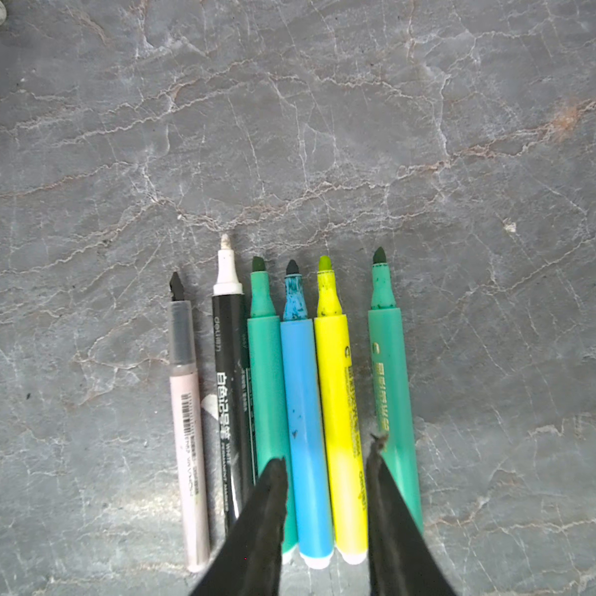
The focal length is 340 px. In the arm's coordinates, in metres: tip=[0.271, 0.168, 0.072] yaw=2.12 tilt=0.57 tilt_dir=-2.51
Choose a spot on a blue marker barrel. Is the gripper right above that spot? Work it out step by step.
Blue marker barrel: pixel (307, 413)
Where the gripper would land: (325, 426)
Offset right in the image ≈ -0.008 m
Offset up in the image ≈ 0.006 m
Image right, in the arm's axes = (cos(yaw), sin(yaw)) = (cos(2.12), sin(2.12)) = (-0.522, 0.853)
Image up, in the arm's axes = (-sin(yaw), cos(yaw)) = (-0.853, -0.522)
Move = offset right × image right + offset up × image up = -0.008 × (-0.522, 0.853) + 0.006 × (-0.853, -0.522) = (-0.001, -0.010) m
New position = tip + move = (0.271, 0.168) + (-0.001, -0.010) = (0.270, 0.158) m
Distance to move = √((-0.001)² + (-0.010)²) = 0.010 m
Lined up (within 0.02 m)? 0.010 < 0.02, so yes
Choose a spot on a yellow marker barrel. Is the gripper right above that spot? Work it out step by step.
Yellow marker barrel: pixel (341, 403)
Where the gripper would land: (325, 426)
Offset right in the image ≈ 0.007 m
Offset up in the image ≈ 0.009 m
Image right, in the arm's axes = (cos(yaw), sin(yaw)) = (cos(2.12), sin(2.12)) = (-0.522, 0.853)
Image up, in the arm's axes = (-sin(yaw), cos(yaw)) = (-0.853, -0.522)
Move = offset right × image right + offset up × image up = 0.007 × (-0.522, 0.853) + 0.009 × (-0.853, -0.522) = (-0.011, 0.001) m
New position = tip + move = (0.271, 0.168) + (-0.011, 0.001) = (0.260, 0.169) m
Distance to move = √((-0.011)² + 0.001²) = 0.011 m
Lined up (within 0.02 m)? 0.011 < 0.02, so yes
